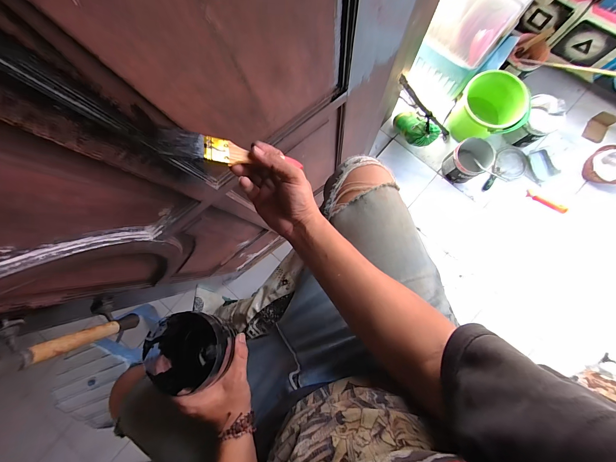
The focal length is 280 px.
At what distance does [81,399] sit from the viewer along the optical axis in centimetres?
103.6

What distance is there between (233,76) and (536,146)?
1817 millimetres

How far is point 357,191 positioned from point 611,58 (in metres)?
1.815

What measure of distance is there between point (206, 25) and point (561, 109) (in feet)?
5.699

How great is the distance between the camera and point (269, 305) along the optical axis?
0.512 metres

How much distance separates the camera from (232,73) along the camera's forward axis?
0.296 metres

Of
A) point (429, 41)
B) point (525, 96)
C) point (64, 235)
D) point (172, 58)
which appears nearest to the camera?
point (172, 58)

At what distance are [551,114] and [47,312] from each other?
266.8 centimetres

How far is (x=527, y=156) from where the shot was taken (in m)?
1.546

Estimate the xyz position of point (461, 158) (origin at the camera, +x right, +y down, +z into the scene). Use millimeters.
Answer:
(760, -360, 1414)

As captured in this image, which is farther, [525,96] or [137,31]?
[525,96]

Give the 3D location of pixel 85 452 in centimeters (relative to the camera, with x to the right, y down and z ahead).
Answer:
(-111.7, 111.2, 143.0)

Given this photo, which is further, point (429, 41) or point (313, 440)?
point (429, 41)

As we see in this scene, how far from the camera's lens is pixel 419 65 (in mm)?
1560

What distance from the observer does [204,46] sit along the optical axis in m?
0.249

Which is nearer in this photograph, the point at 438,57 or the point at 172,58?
the point at 172,58

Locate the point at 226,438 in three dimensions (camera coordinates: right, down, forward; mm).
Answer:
(-100, 253, 346)

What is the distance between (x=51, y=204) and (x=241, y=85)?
0.233 metres

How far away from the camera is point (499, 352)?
0.206 m

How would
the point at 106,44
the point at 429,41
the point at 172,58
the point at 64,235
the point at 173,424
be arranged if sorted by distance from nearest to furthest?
the point at 106,44, the point at 172,58, the point at 64,235, the point at 173,424, the point at 429,41

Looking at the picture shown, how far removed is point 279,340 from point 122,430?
0.301 metres

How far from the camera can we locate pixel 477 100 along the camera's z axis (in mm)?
1571

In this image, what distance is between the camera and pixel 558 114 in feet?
4.494
